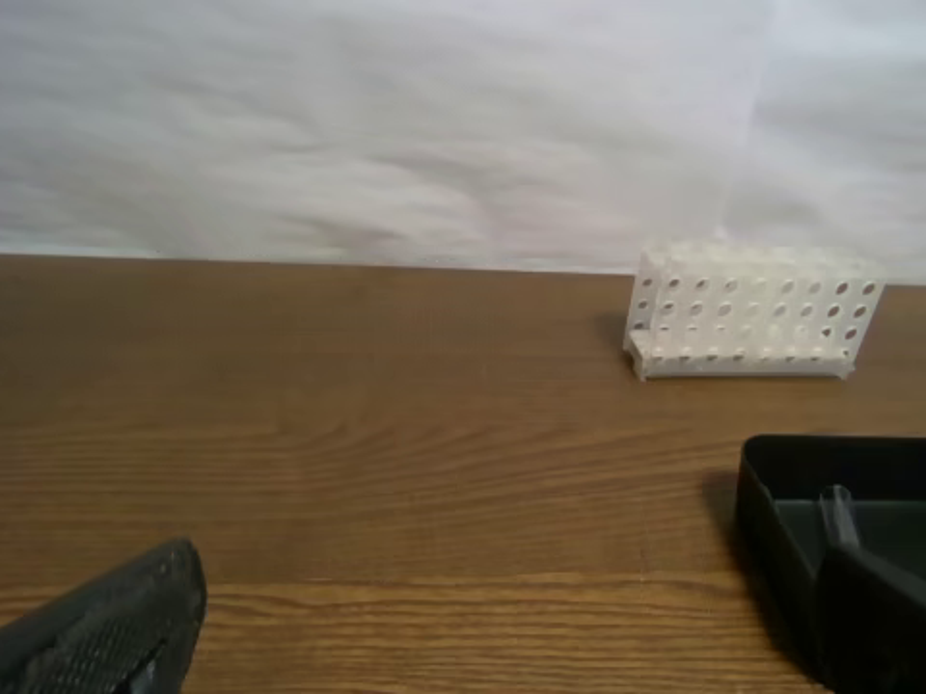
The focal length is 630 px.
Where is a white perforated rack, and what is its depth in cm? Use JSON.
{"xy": [741, 309], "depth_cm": 46.1}
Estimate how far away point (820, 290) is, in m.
0.46
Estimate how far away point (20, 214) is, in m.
0.58
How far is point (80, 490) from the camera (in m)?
0.34
